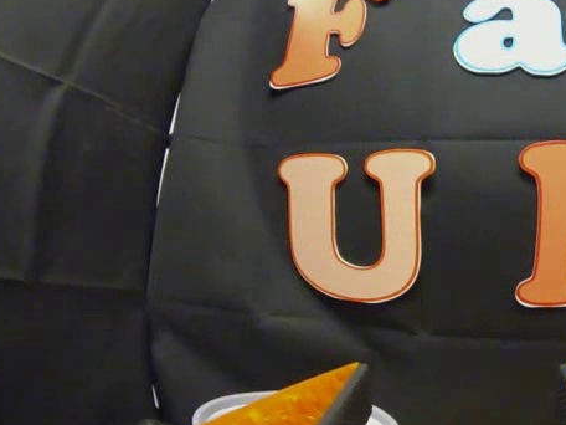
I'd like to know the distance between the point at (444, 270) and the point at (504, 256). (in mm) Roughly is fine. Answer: 88
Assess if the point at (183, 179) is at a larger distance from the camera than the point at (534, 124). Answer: Yep.
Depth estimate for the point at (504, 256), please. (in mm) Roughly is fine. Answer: 478
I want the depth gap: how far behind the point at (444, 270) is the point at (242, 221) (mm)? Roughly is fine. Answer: 173
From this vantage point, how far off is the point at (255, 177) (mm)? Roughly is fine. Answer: 685
